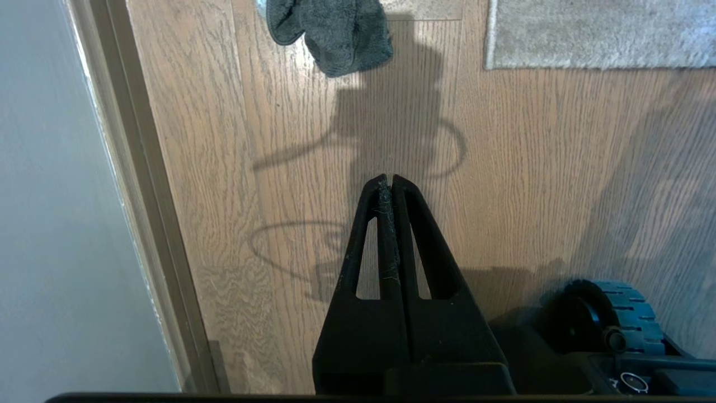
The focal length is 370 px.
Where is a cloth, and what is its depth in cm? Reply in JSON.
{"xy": [335, 34], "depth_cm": 34.5}
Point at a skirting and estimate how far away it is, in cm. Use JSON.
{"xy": [145, 196], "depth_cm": 43.5}
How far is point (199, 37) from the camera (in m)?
0.411
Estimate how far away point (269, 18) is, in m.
0.359
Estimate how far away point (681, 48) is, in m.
0.396
